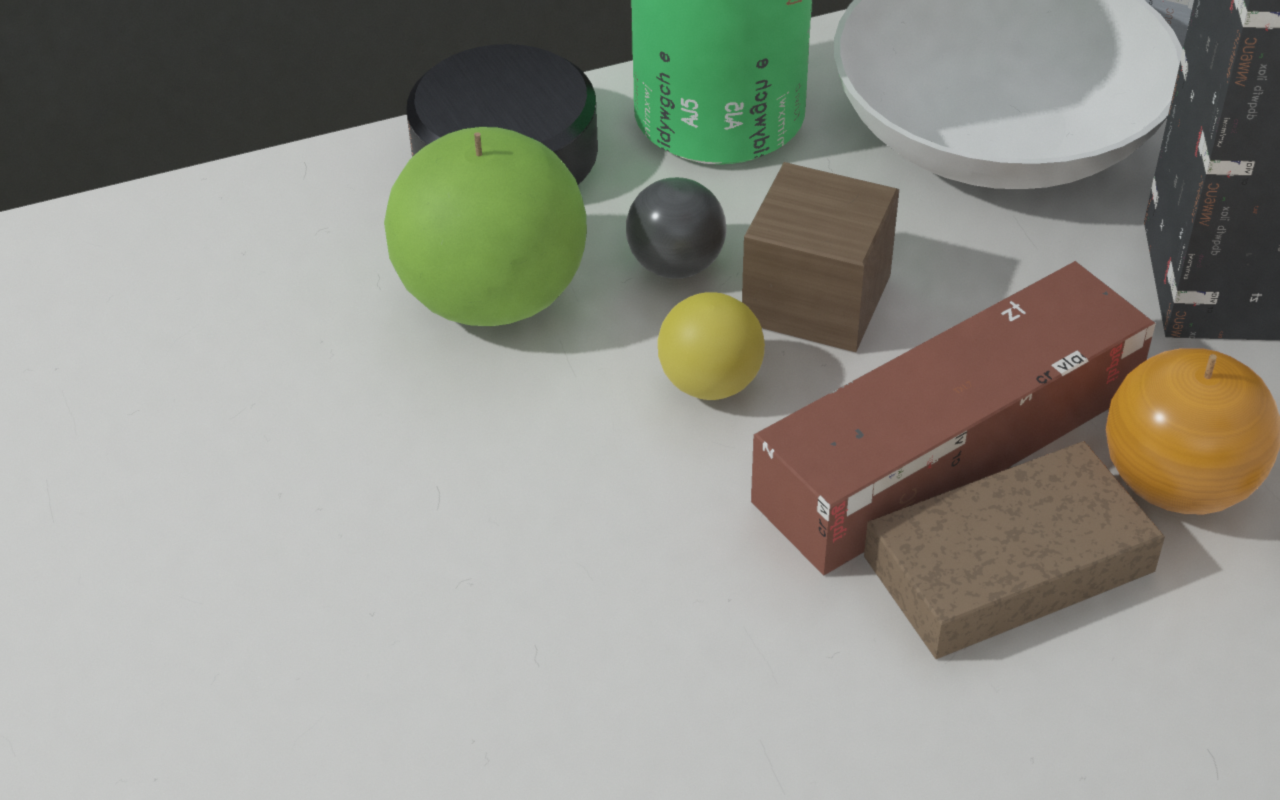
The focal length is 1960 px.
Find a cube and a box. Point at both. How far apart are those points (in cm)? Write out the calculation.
Cube: at (819, 255), depth ≈ 77.6 cm
Box: at (1011, 548), depth ≈ 70.6 cm
Offset across the image ≈ 12.7 cm
Depth offset = 77.6 - 70.6 = 7.0 cm
Total distance = √(offset across the image² + depth offset²) = √(12.7² + 7.0²) = 14.5 cm
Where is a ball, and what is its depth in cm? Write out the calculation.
Pixel: (711, 346)
Opposite edges: (711, 292), (711, 399)
Apparent size = 399 - 292 = 107 px
Actual size ≈ 4.2 cm
Depth = focal length × actual size / apparent size = 1960 × 4.2 / 107 = 76.9 cm
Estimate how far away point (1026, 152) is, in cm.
88.9
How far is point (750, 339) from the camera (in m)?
0.765
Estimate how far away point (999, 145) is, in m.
0.892
